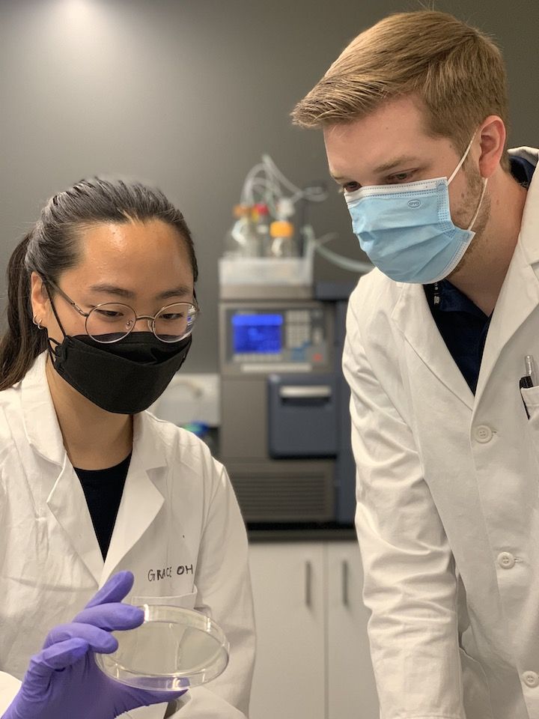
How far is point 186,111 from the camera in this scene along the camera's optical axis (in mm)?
3215

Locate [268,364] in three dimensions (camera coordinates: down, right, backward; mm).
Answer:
(16, -4, -2783)

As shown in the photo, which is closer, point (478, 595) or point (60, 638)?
point (60, 638)

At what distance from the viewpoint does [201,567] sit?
4.43 ft

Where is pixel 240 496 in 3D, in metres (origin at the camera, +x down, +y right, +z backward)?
(0.43, -0.09, -2.75)

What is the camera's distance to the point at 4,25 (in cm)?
310

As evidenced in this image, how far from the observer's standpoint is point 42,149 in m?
3.12

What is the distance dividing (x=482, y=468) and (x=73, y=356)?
612 mm

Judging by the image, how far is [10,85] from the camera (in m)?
3.04

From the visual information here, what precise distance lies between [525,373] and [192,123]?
7.44 ft

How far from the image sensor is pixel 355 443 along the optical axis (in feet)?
4.61

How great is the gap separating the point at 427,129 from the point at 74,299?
55 centimetres

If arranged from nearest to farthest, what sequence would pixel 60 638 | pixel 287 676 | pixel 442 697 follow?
pixel 60 638
pixel 442 697
pixel 287 676

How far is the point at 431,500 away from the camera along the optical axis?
1.33m

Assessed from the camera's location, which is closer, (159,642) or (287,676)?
(159,642)

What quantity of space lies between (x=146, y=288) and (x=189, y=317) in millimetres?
105

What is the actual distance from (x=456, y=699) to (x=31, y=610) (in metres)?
0.59

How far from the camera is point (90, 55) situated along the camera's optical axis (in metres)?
3.19

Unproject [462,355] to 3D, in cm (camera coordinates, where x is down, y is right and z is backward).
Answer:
(-1, 30, -134)

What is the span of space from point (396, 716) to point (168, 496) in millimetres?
457

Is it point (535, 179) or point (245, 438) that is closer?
point (535, 179)

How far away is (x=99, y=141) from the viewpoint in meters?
3.20

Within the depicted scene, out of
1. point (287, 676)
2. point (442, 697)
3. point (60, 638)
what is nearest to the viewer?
point (60, 638)
